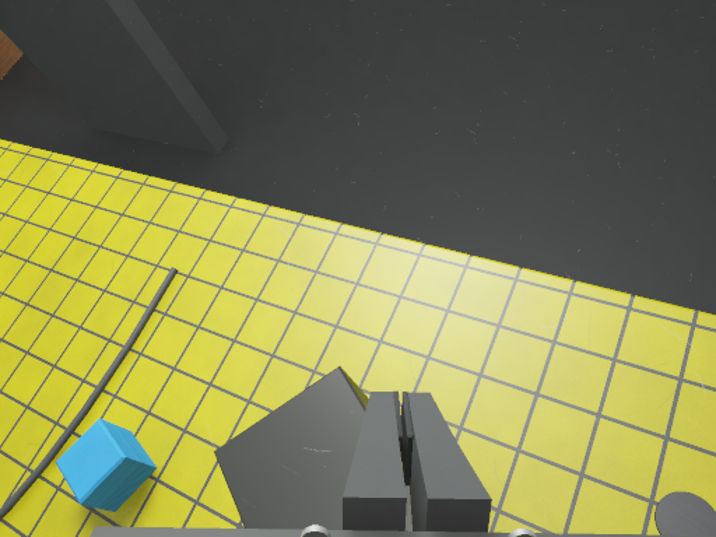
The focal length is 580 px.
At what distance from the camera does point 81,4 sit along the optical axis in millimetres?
1370

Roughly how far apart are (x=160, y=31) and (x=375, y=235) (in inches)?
87.13

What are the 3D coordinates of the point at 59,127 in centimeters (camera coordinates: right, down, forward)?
(-107.4, -50.6, 207.5)

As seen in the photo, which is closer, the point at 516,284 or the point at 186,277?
the point at 516,284

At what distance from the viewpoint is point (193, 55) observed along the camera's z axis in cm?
206.2

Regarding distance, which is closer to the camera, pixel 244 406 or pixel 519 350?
pixel 519 350

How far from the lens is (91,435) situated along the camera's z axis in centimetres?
27.8

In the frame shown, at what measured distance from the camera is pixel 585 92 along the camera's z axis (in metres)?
1.487

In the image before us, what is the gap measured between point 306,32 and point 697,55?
45.84 inches

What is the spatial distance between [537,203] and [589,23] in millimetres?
617

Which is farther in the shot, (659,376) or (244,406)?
(244,406)

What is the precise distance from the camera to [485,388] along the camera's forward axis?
0.264 m

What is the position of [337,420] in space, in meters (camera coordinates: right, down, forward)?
(-0.007, 0.049, 0.185)

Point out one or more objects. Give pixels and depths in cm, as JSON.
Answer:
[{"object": "cube", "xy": [105, 466], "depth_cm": 26.7}, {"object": "coin", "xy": [684, 515], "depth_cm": 21.8}]

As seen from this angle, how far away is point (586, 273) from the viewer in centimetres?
124.7

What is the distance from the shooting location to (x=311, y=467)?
18.0 centimetres

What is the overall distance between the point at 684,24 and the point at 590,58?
24.5cm

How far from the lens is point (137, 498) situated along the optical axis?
0.286 meters
